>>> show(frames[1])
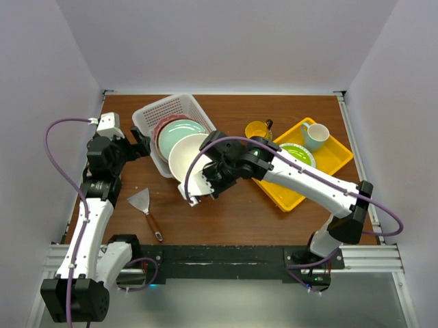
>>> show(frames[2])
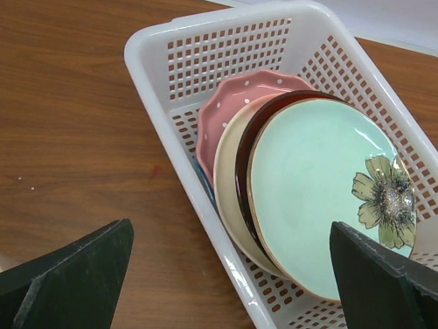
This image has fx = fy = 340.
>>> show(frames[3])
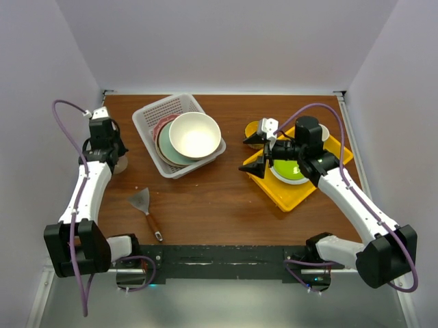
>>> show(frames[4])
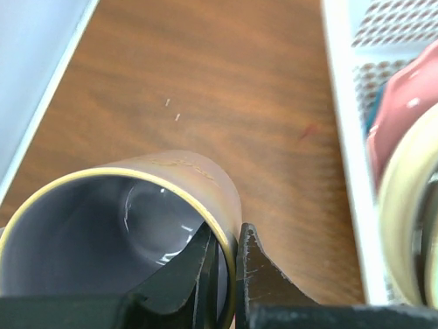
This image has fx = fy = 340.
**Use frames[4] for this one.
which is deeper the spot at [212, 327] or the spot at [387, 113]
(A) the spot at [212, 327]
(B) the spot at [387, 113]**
B

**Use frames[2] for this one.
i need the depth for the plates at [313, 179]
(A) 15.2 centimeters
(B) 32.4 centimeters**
B

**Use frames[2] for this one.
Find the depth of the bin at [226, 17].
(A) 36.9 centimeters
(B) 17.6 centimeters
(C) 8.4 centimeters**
A

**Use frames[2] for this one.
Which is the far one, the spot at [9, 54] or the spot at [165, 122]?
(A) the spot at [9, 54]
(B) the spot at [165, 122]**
A

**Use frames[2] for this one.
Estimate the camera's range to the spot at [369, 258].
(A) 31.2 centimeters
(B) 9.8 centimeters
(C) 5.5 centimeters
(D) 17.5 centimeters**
B

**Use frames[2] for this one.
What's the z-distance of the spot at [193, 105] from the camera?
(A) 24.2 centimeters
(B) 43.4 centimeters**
B

